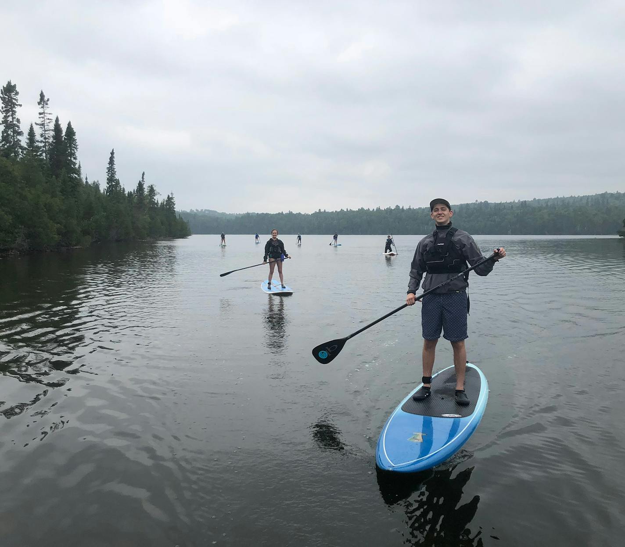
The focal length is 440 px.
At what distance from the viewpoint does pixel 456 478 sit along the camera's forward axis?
14.6ft

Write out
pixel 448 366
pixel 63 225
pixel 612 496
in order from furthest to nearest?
pixel 63 225 > pixel 448 366 > pixel 612 496

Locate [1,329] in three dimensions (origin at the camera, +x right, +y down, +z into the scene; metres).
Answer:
(-7.45, 1.34, 10.44)

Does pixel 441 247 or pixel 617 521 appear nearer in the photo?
pixel 617 521

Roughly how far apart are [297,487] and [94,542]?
1.77 m

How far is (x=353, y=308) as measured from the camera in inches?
554

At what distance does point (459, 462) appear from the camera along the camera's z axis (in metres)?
4.75

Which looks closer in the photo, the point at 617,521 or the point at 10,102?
the point at 617,521

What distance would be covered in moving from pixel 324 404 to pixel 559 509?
10.4 feet

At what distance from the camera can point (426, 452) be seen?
14.8 feet

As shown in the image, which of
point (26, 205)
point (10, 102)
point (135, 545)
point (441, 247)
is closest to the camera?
point (135, 545)

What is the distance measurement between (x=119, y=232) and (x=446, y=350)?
79.9 metres

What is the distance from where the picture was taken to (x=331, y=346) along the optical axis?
693cm

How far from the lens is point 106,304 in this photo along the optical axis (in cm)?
1401

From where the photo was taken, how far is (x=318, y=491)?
420cm

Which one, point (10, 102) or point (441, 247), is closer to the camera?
point (441, 247)

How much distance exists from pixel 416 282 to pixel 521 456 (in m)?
2.46

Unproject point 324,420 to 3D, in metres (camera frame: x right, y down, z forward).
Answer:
(0.16, 1.96, 5.80)

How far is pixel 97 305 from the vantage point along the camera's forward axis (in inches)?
543

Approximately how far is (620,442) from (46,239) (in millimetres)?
47146

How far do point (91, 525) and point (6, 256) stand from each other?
41.5 meters

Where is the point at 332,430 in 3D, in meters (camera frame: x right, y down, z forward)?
(0.26, 1.98, 5.50)

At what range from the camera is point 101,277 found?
870 inches
